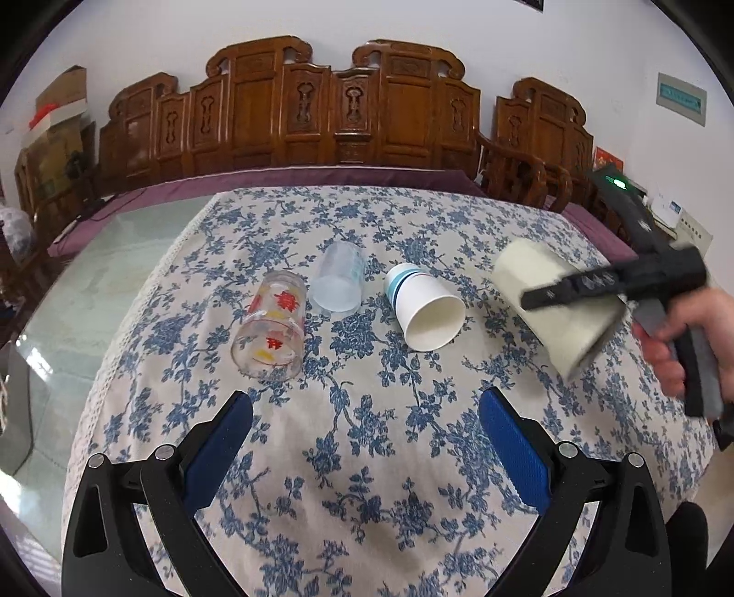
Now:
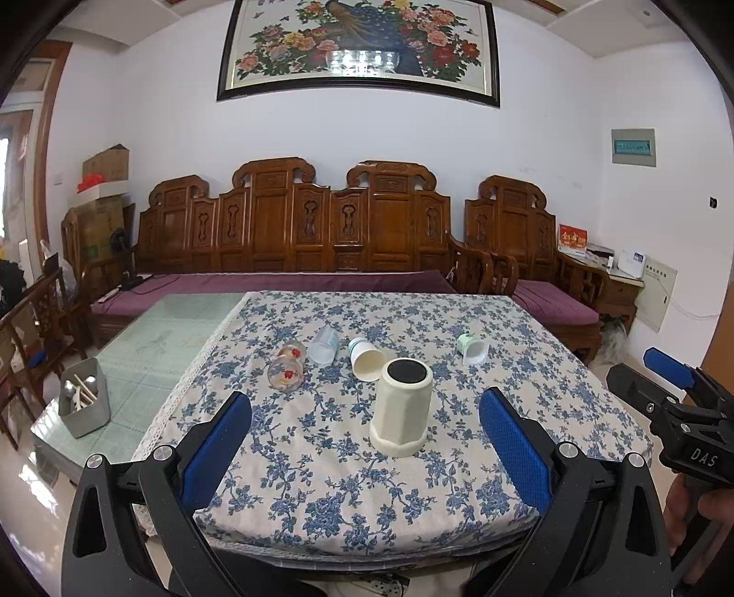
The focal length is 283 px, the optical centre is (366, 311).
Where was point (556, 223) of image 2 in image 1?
[593, 144]
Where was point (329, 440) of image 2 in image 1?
[374, 502]
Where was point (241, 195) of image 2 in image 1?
[218, 84]
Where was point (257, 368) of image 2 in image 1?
[218, 328]
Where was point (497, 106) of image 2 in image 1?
[539, 9]
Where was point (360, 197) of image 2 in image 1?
[369, 79]
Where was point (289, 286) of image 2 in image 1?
[276, 182]
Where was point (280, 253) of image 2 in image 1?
[265, 146]
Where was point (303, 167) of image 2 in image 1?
[297, 45]
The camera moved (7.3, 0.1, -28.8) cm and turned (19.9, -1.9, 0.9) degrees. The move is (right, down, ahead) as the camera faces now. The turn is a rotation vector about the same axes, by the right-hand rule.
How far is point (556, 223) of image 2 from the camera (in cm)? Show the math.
Same point in image 1: (593, 144)
Lens distortion: too large to triangulate
Depth ≈ 159.3 cm
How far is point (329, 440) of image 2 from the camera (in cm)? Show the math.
Same point in image 1: (374, 502)
Lens distortion: too large to triangulate
Depth ≈ 41.3 cm
